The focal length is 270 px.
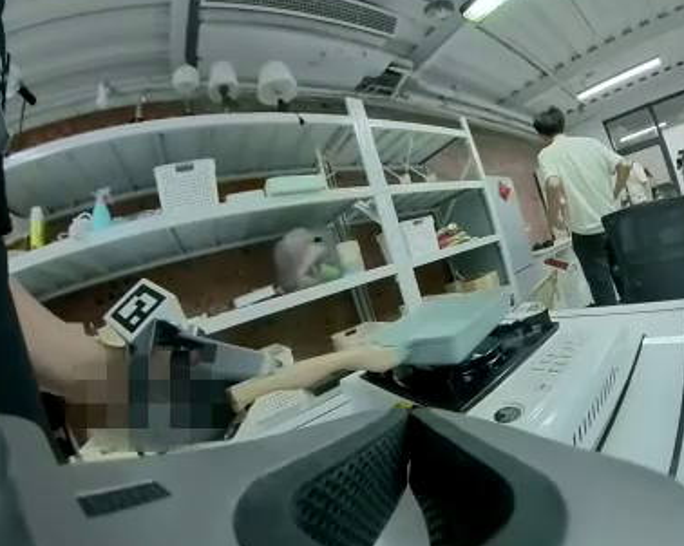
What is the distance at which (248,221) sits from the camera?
1310 millimetres

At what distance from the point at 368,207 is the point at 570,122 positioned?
510.0cm

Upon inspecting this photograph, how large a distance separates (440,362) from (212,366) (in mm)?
223

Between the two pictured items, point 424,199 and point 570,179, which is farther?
point 424,199

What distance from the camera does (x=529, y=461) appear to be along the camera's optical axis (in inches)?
2.22

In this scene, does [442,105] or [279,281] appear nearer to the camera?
[279,281]

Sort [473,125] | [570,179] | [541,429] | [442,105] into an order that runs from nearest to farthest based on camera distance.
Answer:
[541,429] < [570,179] < [442,105] < [473,125]

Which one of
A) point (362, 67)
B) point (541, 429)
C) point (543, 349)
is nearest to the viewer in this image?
point (541, 429)

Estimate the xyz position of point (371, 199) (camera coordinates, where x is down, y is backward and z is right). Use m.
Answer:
(-0.383, -1.402, 0.147)

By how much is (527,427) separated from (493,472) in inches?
5.81

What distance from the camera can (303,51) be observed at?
1.618m

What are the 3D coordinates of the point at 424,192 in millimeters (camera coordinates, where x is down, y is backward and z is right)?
(-511, -1622, 502)

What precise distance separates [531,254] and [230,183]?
2.482 meters

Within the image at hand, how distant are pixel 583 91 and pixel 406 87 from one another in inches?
111.42

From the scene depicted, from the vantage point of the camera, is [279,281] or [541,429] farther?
[279,281]

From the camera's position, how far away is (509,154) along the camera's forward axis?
11.020 ft

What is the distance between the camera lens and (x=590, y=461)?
0.049 meters

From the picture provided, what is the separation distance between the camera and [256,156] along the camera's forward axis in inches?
61.79

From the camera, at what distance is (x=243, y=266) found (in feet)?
5.668

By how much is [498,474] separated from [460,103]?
11.174 ft

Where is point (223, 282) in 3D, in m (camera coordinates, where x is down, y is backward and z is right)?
(0.060, -1.674, -0.720)

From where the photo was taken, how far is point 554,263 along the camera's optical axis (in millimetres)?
2286

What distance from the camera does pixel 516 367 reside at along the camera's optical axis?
0.795ft
